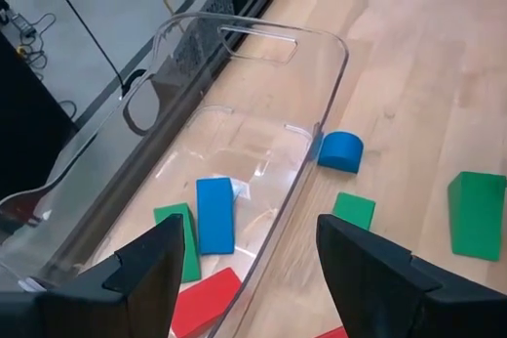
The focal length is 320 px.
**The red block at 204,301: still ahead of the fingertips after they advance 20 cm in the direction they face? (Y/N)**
N

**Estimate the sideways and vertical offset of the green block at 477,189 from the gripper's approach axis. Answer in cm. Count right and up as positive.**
(+18.7, -3.4)

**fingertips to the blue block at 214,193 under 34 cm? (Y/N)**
Y

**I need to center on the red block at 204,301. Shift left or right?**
left

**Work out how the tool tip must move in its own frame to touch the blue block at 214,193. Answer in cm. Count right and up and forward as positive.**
(-1.6, -5.1, +15.9)

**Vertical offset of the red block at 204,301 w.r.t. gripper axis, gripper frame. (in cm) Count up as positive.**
-11.8

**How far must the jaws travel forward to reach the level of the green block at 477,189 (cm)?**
12.8

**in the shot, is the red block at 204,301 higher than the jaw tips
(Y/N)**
N

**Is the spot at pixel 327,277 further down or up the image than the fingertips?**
down

